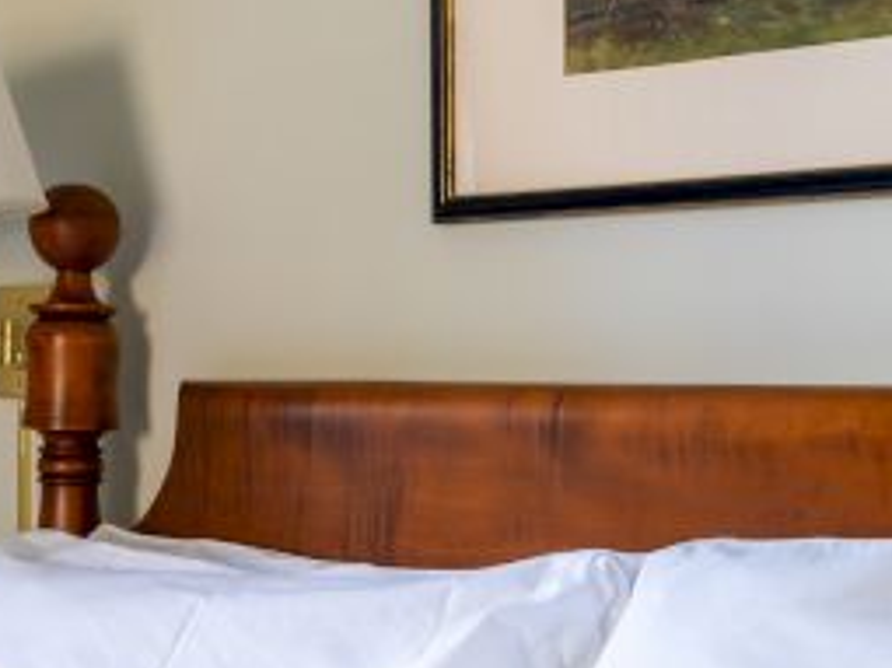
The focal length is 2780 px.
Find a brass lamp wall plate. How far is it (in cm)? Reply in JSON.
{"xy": [12, 334], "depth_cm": 277.4}
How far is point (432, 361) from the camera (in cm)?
244.0
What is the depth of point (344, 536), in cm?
236.9
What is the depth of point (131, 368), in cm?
271.4
